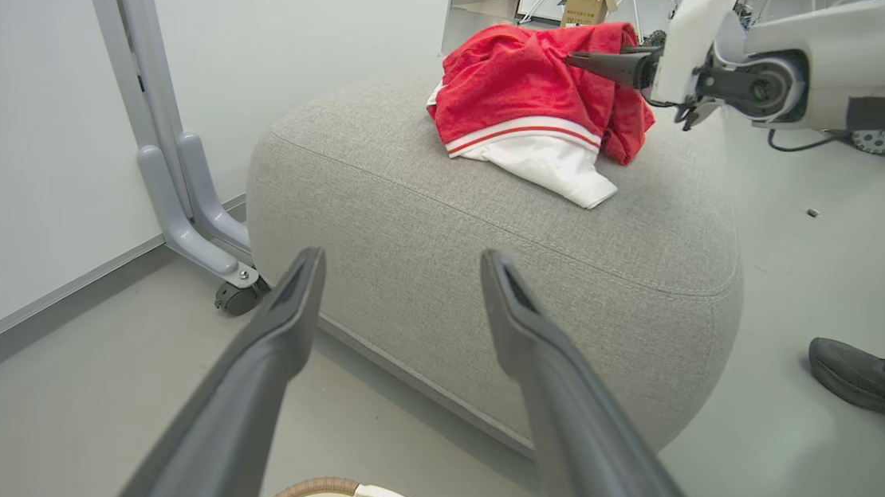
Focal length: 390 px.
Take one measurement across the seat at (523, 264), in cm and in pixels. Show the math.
Real size ≈ 52.9 cm
Edges: (247, 207), (741, 310)
Apparent size = √((741 - 247)² + (310 - 207)²) = 505 px
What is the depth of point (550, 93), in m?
0.36
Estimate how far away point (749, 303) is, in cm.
80.1
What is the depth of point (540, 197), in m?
0.36
